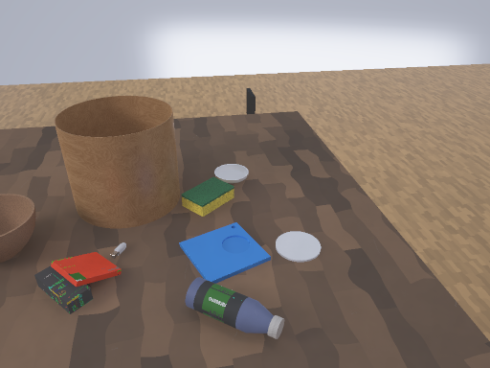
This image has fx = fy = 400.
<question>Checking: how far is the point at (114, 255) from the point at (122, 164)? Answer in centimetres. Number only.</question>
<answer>17</answer>
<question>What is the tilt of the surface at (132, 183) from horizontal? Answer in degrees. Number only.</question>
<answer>90</answer>
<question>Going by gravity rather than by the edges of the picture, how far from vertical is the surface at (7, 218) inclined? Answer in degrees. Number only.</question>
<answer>31</answer>
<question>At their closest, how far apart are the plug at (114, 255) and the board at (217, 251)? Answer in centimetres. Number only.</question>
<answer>10</answer>
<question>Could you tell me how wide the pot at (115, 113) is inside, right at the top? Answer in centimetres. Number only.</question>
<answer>22</answer>
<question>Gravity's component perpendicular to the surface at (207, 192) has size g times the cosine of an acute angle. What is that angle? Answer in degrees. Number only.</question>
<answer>0</answer>
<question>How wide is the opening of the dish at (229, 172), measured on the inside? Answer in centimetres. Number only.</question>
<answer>8</answer>
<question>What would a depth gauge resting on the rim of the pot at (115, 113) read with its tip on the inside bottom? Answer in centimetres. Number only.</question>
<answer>19</answer>
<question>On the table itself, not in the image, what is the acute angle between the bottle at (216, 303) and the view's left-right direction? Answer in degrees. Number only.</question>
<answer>28</answer>
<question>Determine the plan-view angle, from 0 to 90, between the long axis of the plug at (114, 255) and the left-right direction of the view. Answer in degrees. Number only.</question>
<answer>70</answer>
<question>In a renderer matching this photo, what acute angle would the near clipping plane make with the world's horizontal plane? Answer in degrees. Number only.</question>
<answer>59</answer>
